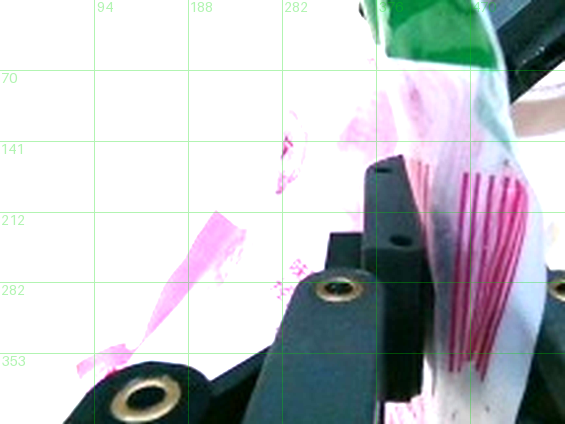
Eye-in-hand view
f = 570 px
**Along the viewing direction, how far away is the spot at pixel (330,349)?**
Around 6.4 cm

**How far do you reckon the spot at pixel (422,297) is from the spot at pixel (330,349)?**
Around 2.3 cm

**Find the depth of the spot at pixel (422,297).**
Around 8.2 cm

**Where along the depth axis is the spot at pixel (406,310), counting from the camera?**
Around 8.0 cm

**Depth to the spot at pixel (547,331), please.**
Around 6.5 cm

